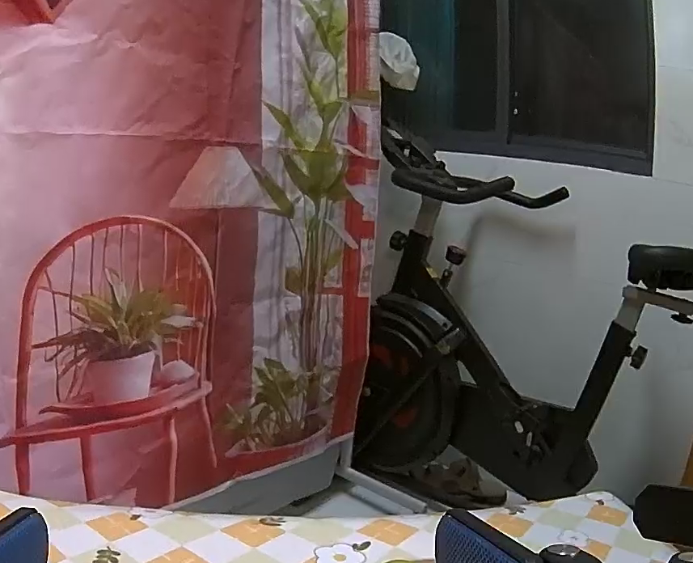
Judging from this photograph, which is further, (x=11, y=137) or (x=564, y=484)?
(x=564, y=484)

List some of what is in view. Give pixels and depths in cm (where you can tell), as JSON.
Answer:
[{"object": "exercise bike", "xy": [534, 444]}, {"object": "printed pink backdrop", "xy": [89, 189], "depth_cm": 91.8}]

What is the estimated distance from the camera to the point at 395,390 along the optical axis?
1.62m

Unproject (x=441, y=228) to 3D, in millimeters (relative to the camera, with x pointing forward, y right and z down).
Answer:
(1837, 290, -165)

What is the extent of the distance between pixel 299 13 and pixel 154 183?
0.53m

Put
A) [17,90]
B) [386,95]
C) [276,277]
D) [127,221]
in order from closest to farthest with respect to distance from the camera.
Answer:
[17,90], [127,221], [276,277], [386,95]

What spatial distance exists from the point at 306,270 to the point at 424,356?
0.41 metres

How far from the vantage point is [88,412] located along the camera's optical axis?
97.0 centimetres

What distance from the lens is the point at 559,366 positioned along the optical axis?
162.6 centimetres

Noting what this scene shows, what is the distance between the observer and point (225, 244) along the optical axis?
116.9 cm

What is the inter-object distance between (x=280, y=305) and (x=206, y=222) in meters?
0.28

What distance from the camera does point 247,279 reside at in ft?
4.03

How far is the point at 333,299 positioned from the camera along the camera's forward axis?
1.45 metres

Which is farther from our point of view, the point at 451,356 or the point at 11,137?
the point at 451,356

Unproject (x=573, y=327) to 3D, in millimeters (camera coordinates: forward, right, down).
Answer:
(1598, 634, 107)

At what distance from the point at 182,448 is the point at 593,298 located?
3.698 ft

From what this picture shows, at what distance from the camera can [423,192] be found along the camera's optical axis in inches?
52.93

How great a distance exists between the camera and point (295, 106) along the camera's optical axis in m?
1.27
